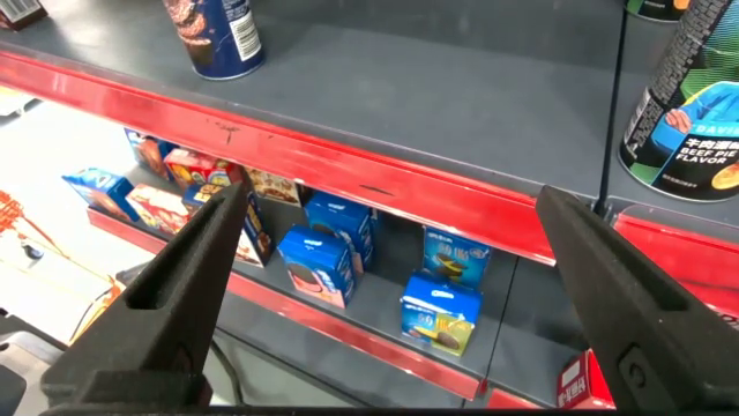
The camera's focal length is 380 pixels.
1. Give me the width of the cracker box at (316,254), please. Reply in plain English.
My estimate is 128 mm.
2. Estimate the camera's range to the chip can at (214,22). Reply in plain English.
Close to 292 mm.
3. Any idea how far the chip can at (214,22) is from the cracker box at (316,254)? Reply in plain English.
Approximately 325 mm.
